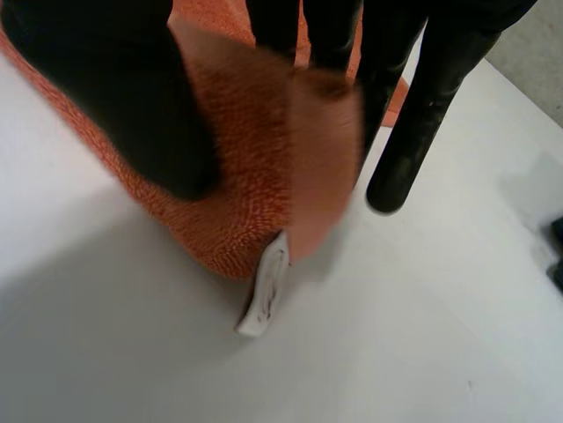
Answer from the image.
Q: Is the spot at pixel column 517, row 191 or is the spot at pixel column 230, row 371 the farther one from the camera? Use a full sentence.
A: Checking the spot at pixel column 517, row 191 against the spot at pixel column 230, row 371, the farther from the camera turns out to be the spot at pixel column 517, row 191.
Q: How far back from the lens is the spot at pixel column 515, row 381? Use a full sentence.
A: From the look of it, the spot at pixel column 515, row 381 is 19.6 cm from the camera.
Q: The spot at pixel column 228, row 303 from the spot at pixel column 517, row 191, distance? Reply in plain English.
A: Straight-line distance, the spot at pixel column 228, row 303 to the spot at pixel column 517, row 191: 32.1 cm.
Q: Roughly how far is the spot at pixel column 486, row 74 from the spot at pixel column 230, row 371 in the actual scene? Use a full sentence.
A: In the real scene, the spot at pixel column 486, row 74 and the spot at pixel column 230, row 371 are separated by 58.6 cm, point to point.
